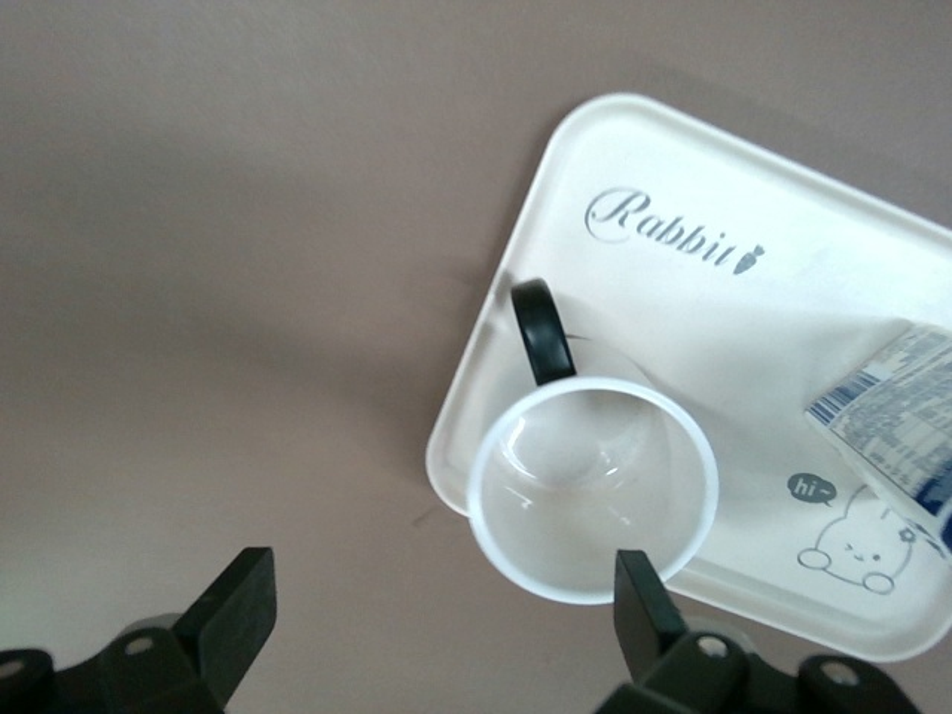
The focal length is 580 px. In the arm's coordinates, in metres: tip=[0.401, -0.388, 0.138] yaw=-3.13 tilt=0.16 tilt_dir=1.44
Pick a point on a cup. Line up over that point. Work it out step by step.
Cup: pixel (592, 467)
Spot straight below the gripper: (466, 416)
Offset right in the image ≈ 0.067 m
Offset up in the image ≈ -0.030 m
Image right, in the arm's axes = (cos(yaw), sin(yaw)) = (cos(-3.13), sin(-3.13)) = (-1.000, -0.012)
Image up, in the arm's axes = (-sin(yaw), cos(yaw)) = (0.012, -1.000)
Move = offset right × image right + offset up × image up = 0.067 × (-1.000, -0.012) + (-0.030) × (0.012, -1.000) = (-0.067, 0.029) m
Target = tip + move = (0.401, -0.388) + (-0.067, 0.029) = (0.334, -0.359) m
Distance to move = √((-0.067)² + 0.029²) = 0.073 m
Already lined up (within 0.02 m)? 0.073 ≥ 0.02, so no
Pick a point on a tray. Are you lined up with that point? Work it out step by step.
Tray: pixel (745, 274)
Spot straight below the gripper: (466, 416)
Offset right in the image ≈ 0.139 m
Offset up in the image ≈ 0.071 m
Image right, in the arm's axes = (cos(yaw), sin(yaw)) = (cos(-3.13), sin(-3.13)) = (-1.000, -0.012)
Image up, in the arm's axes = (-sin(yaw), cos(yaw)) = (0.012, -1.000)
Move = offset right × image right + offset up × image up = 0.139 × (-1.000, -0.012) + 0.071 × (0.012, -1.000) = (-0.138, -0.073) m
Target = tip + move = (0.401, -0.388) + (-0.138, -0.073) = (0.263, -0.461) m
Distance to move = √((-0.138)² + (-0.073)²) = 0.156 m
Lined up (within 0.02 m)? 0.156 ≥ 0.02, so no
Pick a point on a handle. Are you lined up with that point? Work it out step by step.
Handle: pixel (537, 316)
Spot straight below the gripper: (466, 416)
Offset right in the image ≈ 0.032 m
Offset up in the image ≈ 0.064 m
Image right, in the arm's axes = (cos(yaw), sin(yaw)) = (cos(-3.13), sin(-3.13)) = (-1.000, -0.012)
Image up, in the arm's axes = (-sin(yaw), cos(yaw)) = (0.012, -1.000)
Move = offset right × image right + offset up × image up = 0.032 × (-1.000, -0.012) + 0.064 × (0.012, -1.000) = (-0.031, -0.064) m
Target = tip + move = (0.401, -0.388) + (-0.031, -0.064) = (0.370, -0.452) m
Distance to move = √((-0.031)² + (-0.064)²) = 0.071 m
Lined up (within 0.02 m)? 0.071 ≥ 0.02, so no
